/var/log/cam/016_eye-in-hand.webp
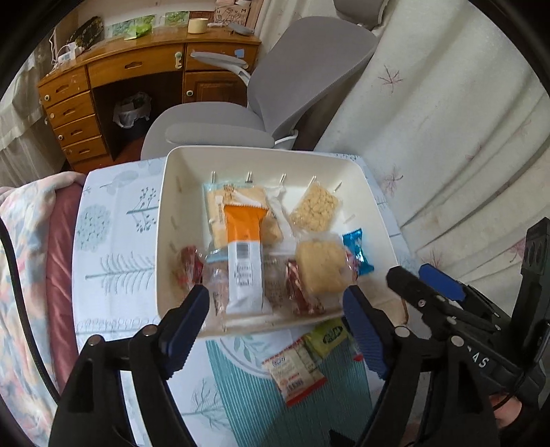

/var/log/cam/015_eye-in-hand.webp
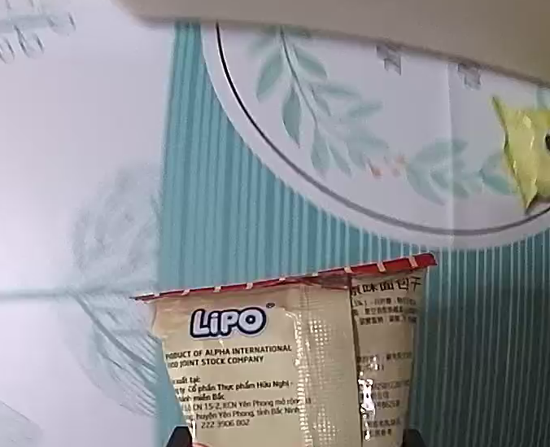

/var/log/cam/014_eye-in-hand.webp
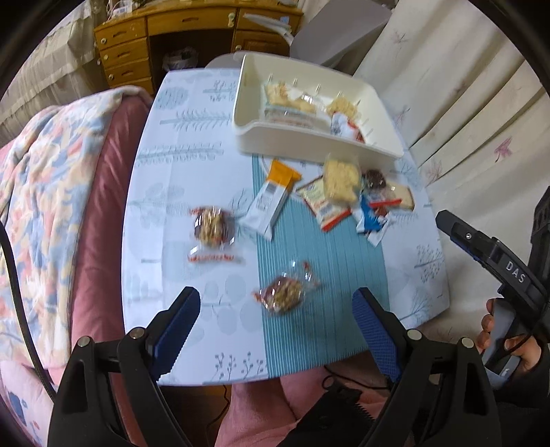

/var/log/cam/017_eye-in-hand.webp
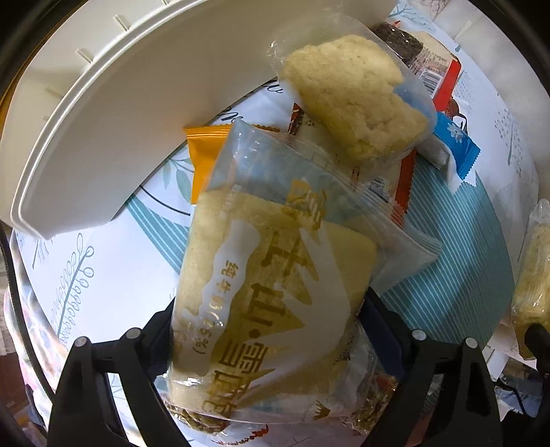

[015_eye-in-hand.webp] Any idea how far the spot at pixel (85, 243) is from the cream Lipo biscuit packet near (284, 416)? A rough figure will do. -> 0.13m or so.
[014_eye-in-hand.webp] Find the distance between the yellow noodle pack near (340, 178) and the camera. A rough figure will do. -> Maybe 0.32m.
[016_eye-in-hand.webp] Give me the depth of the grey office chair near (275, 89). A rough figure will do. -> The depth is 0.54m.
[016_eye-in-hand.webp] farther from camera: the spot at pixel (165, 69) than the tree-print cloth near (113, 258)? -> Yes
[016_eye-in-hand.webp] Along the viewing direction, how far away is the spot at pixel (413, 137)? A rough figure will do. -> Looks like 0.35m.
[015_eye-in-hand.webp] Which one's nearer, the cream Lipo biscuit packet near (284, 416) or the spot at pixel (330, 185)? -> That would be the cream Lipo biscuit packet near (284, 416).
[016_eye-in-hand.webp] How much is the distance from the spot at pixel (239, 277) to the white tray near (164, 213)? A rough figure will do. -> Roughly 0.12m.
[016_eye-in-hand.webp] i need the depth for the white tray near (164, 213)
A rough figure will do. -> 0.23m, roughly.
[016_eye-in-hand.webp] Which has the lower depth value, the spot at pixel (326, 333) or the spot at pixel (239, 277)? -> Should be the spot at pixel (239, 277).
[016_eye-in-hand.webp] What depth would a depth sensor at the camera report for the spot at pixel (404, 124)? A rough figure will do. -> Depth: 0.36m.
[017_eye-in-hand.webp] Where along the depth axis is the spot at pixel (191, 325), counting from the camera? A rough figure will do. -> That's 0.07m.
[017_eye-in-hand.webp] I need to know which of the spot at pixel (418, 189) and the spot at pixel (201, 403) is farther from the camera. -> The spot at pixel (418, 189) is the more distant one.
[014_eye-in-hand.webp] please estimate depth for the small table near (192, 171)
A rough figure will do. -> I'd estimate 0.32m.
